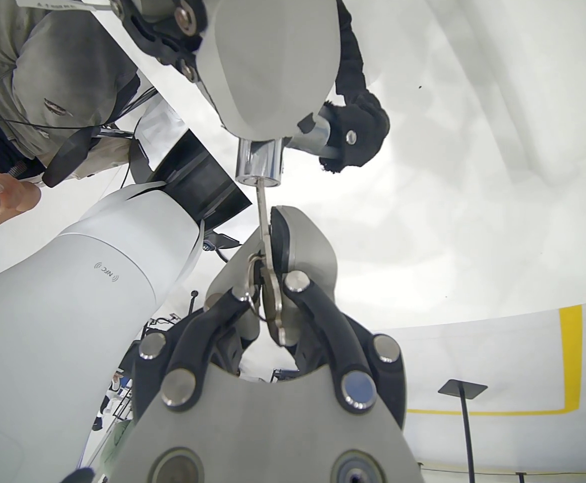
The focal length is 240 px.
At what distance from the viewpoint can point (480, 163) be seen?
0.992 ft

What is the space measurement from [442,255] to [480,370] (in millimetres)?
1920

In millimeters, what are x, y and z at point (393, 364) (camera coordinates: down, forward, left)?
(36, 73, -29)

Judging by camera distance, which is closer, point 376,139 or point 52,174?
point 376,139

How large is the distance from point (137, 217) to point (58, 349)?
0.236 meters

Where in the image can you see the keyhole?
(259, 182)

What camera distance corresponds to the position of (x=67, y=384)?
9.93 inches

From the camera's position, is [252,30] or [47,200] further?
[47,200]

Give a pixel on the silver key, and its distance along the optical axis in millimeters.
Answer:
(265,229), 105 millimeters

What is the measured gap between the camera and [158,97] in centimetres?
64.2

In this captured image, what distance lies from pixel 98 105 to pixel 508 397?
2.993 m

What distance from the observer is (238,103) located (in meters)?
0.067

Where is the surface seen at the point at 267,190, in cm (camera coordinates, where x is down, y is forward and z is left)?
(-9.0, 42.1, 4.8)

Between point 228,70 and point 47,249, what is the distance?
44.7cm

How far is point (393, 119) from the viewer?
0.296 metres

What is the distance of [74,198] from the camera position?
1.625 metres

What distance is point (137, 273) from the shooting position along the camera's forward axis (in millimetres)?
380

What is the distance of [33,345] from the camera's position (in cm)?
23.7
